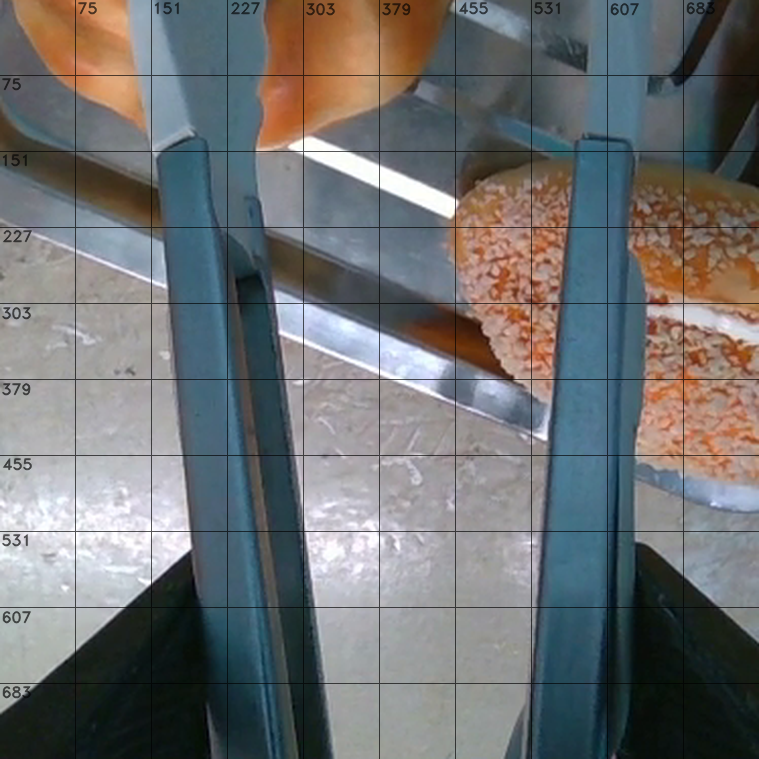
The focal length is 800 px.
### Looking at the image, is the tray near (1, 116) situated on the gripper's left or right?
left

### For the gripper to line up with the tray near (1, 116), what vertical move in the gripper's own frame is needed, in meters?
up 0.028

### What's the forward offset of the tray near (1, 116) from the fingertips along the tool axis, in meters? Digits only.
0.118

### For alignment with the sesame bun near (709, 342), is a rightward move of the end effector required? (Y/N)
Y

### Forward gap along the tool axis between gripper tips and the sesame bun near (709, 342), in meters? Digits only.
0.059

